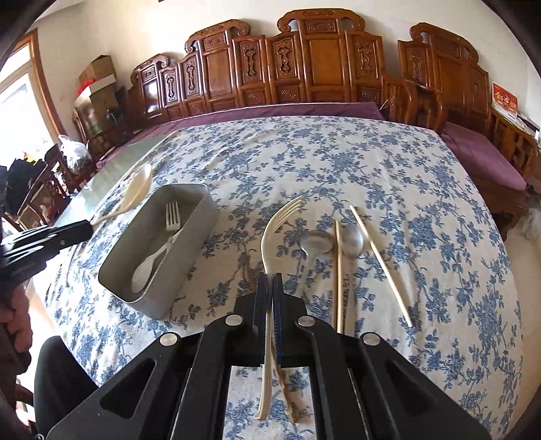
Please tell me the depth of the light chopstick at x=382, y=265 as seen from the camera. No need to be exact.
Around 0.23 m
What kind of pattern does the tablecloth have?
It has a blue floral and leafy pattern on a white background.
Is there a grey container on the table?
Yes, there is.
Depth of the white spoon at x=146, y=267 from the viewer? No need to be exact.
Around 0.27 m
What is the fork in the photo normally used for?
It is normally used for picking up and eating food.
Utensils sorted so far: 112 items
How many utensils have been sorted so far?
112 items
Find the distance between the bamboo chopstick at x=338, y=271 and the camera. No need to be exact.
Around 0.23 m
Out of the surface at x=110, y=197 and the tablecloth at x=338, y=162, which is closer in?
The tablecloth at x=338, y=162
